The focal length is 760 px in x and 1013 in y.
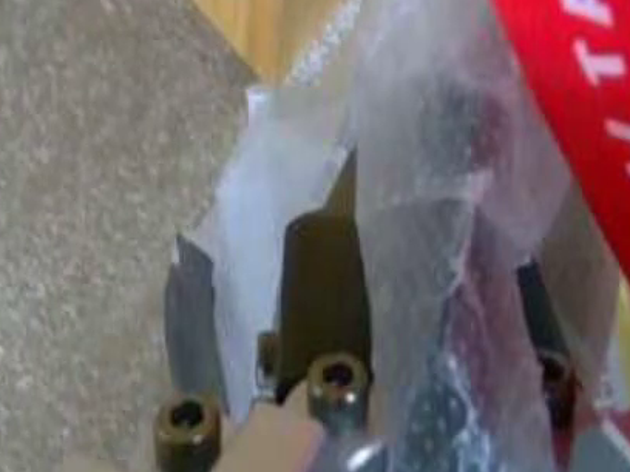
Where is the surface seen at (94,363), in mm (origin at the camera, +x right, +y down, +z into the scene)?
(-99, 43, 342)

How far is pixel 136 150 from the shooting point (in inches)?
14.60

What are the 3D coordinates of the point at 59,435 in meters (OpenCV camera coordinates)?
(-0.111, 0.065, 0.333)

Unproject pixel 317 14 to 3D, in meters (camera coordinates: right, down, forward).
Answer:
(0.001, -0.084, 0.379)

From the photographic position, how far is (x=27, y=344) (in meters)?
0.341

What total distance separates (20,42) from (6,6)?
17 mm

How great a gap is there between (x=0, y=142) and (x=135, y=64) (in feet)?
0.231

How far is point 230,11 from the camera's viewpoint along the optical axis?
0.371 meters

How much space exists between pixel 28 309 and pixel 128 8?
0.126 meters

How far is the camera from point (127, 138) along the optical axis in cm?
37.2

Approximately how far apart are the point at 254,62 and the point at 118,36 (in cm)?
7.0

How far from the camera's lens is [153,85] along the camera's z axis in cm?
38.1

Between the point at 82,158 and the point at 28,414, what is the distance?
0.307 feet

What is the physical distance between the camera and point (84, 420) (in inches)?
13.21

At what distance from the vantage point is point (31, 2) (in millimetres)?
384

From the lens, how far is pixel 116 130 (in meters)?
0.373

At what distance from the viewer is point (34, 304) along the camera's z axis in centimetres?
34.6
